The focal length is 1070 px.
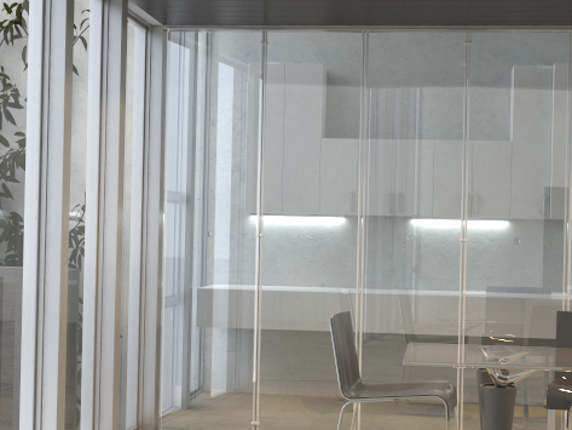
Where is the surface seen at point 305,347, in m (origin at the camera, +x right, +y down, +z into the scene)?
(0.13, 0.87, 7.04)

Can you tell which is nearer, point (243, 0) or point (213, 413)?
point (243, 0)

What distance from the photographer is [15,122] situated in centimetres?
507

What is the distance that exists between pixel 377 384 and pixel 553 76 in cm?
240

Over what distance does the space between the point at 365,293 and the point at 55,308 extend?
2343 mm

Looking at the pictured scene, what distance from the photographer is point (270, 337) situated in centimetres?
705

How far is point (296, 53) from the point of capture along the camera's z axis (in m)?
7.07

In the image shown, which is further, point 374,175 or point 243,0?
point 374,175

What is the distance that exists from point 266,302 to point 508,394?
2.27 m

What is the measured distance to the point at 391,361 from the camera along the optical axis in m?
6.96

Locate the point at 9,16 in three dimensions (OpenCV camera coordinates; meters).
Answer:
(-1.27, -0.91, 4.98)

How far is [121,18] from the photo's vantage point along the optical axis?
248 inches

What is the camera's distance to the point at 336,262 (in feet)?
23.1

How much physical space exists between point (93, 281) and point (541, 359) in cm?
258

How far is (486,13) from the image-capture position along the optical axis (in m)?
6.47

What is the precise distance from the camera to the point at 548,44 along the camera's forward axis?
686 centimetres

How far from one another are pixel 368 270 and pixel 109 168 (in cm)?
184

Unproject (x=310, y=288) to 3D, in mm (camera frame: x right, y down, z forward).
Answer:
(160, 485, 7040)

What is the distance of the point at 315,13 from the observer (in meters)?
6.63

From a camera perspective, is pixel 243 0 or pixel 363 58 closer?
pixel 243 0

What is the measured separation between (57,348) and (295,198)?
2211 millimetres
